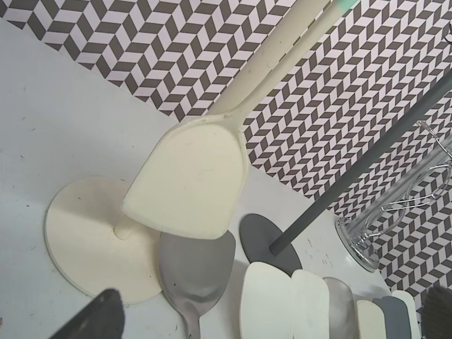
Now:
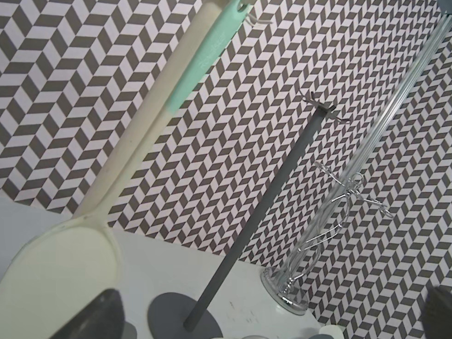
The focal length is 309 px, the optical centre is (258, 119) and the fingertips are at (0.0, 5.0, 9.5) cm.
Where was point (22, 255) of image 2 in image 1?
[166, 139]
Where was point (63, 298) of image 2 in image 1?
[195, 192]
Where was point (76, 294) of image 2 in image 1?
[206, 191]
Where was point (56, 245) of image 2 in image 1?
[194, 138]
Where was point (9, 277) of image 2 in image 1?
[153, 158]
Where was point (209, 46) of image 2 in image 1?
out of view
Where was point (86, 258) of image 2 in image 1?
[217, 160]
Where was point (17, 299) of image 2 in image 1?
[157, 181]
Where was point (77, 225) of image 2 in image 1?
[216, 123]
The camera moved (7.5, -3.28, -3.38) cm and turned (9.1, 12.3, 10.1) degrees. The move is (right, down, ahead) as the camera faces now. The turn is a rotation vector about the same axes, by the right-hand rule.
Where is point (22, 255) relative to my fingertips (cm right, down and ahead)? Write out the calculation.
Match in image 1: (166, 139)
Lens distortion: small
With the camera's turn undone = (166, 139) rotated by (-9.1, -12.3, -10.1) degrees = (94, 218)
Parallax in x = 94 − 22 = 72 px
Pixels from centre = 94 − 258 = -164 px
Depth = (focal length × move right − pixels from centre × move ahead) ÷ parallax = (309 × 7.5 − (-164) × (-3.38)) ÷ 72 = (2317.5 − 554.32) ÷ 72 = 1763.18 ÷ 72 = 24.5 cm
Right of the camera ≈ -18.8 cm
Down from the camera ≈ 10.1 cm
From the fingertips = (right, down, depth) − fingertips = (-18.8, 10.1, 24.5) − (0.0, 5.0, 9.5) = (-18.8, 5.1, 15.0) cm
Between the fingers? no
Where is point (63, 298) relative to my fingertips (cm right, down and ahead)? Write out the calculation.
Match in image 1: (195, 192)
Lens distortion: small
With the camera's turn undone = (195, 192) rotated by (-9.1, -12.3, -10.1) degrees = (137, 271)
Parallax in x = 137 − 63 = 74 px
Pixels from centre = 137 − 258 = -121 px
Depth = (focal length × move right − pixels from centre × move ahead) ÷ parallax = (309 × 7.5 − (-121) × (-3.38)) ÷ 74 = (2317.5 − 408.98) ÷ 74 = 1908.52 ÷ 74 = 25.8 cm
Right of the camera ≈ -16.4 cm
Down from the camera ≈ 14.0 cm
From the fingertips = (right, down, depth) − fingertips = (-16.4, 14.0, 25.8) − (0.0, 5.0, 9.5) = (-16.4, 9.0, 16.3) cm
Between the fingers? no
